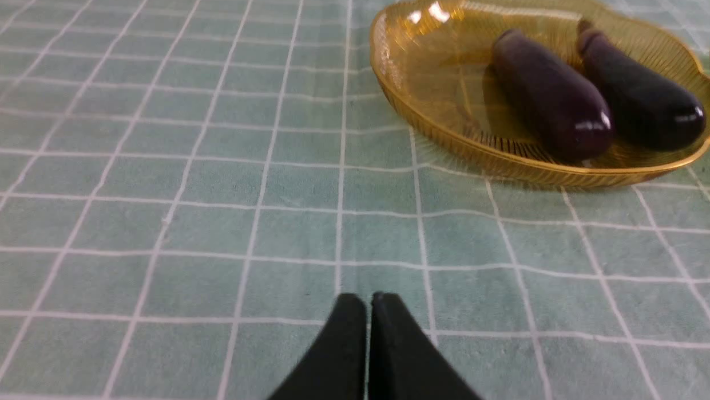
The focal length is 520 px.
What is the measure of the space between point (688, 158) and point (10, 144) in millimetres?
411

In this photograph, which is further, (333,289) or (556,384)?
(333,289)

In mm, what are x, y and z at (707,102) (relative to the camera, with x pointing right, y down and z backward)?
(242, -67, -355)

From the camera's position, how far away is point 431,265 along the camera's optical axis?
0.903 ft

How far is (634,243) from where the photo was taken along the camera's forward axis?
0.296m

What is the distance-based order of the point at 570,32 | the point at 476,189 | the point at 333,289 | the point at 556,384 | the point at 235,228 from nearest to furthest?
1. the point at 556,384
2. the point at 333,289
3. the point at 235,228
4. the point at 476,189
5. the point at 570,32

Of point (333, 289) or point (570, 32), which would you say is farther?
point (570, 32)

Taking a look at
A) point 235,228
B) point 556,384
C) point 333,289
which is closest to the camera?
point 556,384

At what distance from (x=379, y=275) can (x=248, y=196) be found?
9.4 cm

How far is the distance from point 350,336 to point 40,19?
481mm

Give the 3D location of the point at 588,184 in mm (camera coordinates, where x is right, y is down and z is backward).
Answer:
(142, -10, -314)

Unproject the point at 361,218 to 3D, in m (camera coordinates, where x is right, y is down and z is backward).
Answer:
(0.004, 0.010, -0.299)

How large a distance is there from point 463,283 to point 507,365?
0.156 ft

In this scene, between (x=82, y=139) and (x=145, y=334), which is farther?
(x=82, y=139)

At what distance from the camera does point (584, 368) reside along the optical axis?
23.6 cm

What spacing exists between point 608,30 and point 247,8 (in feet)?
1.043

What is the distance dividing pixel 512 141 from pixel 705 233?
0.128m

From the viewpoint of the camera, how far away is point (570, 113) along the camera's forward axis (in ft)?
1.080

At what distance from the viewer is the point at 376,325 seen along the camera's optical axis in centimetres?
10.0

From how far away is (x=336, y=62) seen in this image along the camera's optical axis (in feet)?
1.404

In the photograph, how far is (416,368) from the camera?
0.273 feet

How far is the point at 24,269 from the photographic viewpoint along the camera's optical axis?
10.26 inches

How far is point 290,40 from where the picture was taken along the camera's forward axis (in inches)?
17.66
